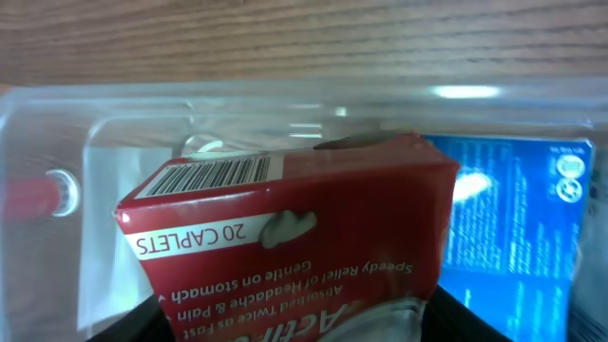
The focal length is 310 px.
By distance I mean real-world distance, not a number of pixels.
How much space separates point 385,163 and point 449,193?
16 millimetres

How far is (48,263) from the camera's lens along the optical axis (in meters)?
0.240

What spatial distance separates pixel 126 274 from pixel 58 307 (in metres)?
0.075

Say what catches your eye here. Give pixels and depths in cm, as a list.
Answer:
- blue box (513,218): 12.7 cm
- red caplet box (304,237): 6.4 cm

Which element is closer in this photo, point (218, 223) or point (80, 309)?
point (218, 223)

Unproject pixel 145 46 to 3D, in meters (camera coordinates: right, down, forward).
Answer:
(-0.105, -0.083, 0.206)

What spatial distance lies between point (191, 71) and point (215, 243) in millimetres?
168

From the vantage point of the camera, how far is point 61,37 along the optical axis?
22.3 centimetres

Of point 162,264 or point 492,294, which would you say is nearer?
point 162,264

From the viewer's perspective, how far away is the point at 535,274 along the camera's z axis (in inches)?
4.92

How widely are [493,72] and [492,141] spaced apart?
2.01 inches

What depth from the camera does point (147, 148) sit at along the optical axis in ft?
0.690

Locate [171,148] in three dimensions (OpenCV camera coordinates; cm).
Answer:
(-8.7, -1.4, 20.5)

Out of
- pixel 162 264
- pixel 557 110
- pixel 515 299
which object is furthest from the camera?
pixel 557 110

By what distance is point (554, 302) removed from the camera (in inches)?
4.87

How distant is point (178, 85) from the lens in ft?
0.663

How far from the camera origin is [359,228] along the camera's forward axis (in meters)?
0.065

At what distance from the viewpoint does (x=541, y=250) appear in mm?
124
